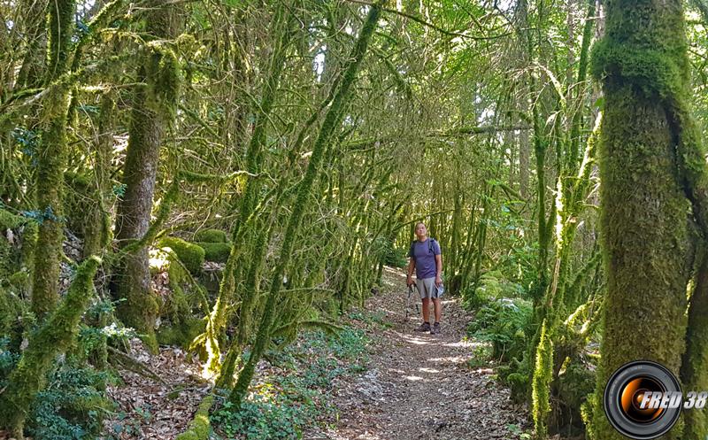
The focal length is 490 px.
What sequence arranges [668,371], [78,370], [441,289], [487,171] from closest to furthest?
1. [668,371]
2. [78,370]
3. [441,289]
4. [487,171]

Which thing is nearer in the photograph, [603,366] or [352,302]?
[603,366]

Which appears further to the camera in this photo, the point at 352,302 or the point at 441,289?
the point at 352,302

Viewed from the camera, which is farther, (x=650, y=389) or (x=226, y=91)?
(x=226, y=91)

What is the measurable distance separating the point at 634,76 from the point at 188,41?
152 inches

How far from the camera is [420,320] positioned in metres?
13.3

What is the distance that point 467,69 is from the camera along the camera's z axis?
695cm

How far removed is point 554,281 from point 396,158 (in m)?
4.91

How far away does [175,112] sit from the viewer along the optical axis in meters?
4.27

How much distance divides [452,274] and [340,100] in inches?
561

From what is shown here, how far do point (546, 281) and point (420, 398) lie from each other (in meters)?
2.76

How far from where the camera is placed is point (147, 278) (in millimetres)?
6211

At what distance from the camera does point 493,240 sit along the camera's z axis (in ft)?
60.2

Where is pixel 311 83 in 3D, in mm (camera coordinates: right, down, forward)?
(-636, -2063, 7363)

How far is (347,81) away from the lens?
4.80 meters

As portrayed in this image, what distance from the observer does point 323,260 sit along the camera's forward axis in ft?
24.8

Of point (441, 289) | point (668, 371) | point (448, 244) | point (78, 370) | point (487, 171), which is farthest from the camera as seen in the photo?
point (448, 244)

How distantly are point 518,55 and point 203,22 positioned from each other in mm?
4287

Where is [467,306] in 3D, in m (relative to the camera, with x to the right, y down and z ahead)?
(3.22, 2.46, 13.77)

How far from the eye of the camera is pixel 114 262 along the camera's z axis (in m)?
5.72

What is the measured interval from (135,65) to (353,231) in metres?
6.08

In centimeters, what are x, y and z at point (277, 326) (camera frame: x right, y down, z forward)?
(-96, 134, 612)

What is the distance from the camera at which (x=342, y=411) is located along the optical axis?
6.29m
